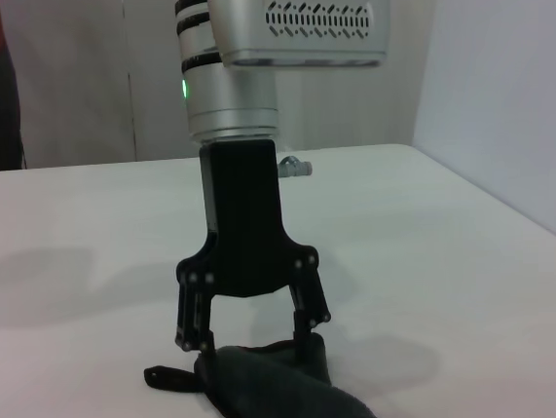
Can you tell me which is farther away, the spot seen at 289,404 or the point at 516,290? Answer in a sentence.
For the spot seen at 289,404 versus the point at 516,290, the deeper object is the point at 516,290.
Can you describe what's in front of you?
A silver robot arm with a black two-fingered gripper reaches down to a dark, soft-looking item on a broad white surface. A small green light glows on the arm, and there are pale walls or panels behind it.
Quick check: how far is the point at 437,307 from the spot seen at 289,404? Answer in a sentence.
The actual distance between the point at 437,307 and the spot seen at 289,404 is close to 20.5cm.
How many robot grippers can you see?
One gripper.
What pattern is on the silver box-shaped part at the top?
It has rows of small slots cut into it, like a vent grille.
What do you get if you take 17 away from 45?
28.
